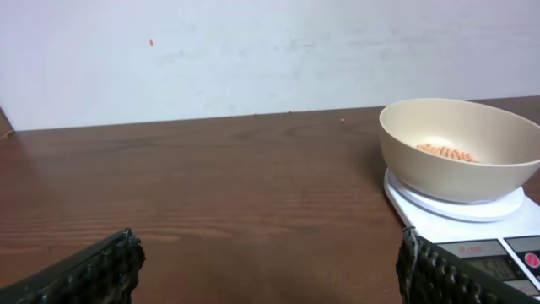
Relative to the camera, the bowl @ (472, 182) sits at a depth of 9.9 inches.
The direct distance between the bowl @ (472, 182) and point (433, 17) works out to 17.1 inches.
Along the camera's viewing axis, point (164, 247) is 12.1 inches out.
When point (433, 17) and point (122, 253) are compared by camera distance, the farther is point (433, 17).
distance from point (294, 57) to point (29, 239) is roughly 20.1 inches
